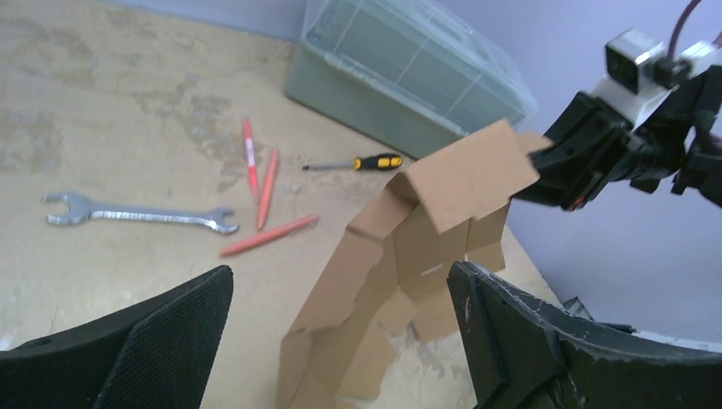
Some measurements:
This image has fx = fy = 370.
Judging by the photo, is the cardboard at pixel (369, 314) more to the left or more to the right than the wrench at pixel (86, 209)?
Right
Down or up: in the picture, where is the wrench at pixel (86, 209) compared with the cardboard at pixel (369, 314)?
Up
